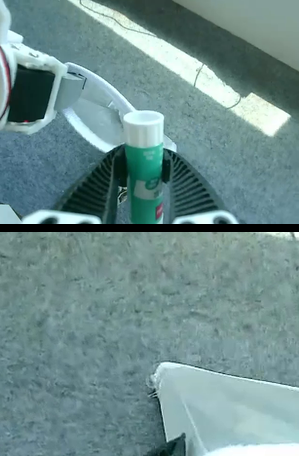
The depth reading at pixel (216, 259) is 328 millimetres.
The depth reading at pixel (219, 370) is 303 millimetres.
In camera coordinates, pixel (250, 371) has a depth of 303 millimetres.
